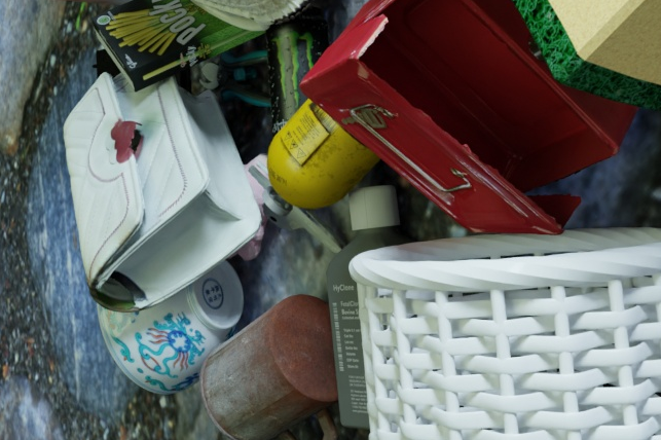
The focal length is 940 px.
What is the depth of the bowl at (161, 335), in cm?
82.4
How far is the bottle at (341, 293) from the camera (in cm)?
69.8
